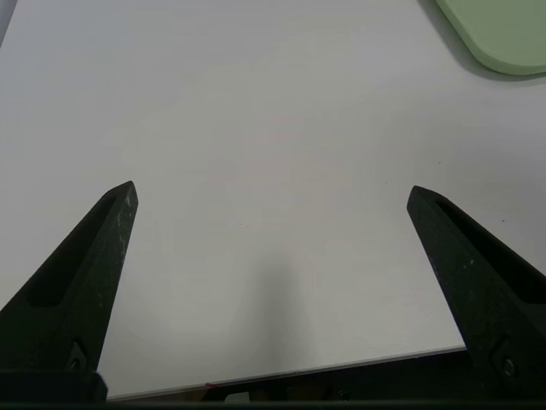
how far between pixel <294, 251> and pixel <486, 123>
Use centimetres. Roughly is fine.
Around 16 centimetres, point to point.
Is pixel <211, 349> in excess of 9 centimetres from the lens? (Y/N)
Y
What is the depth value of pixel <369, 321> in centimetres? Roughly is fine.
20 centimetres from the camera.
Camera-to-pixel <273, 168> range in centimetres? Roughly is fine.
It's roughly 26 centimetres from the lens.
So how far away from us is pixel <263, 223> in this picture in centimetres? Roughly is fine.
The depth is 24 centimetres.
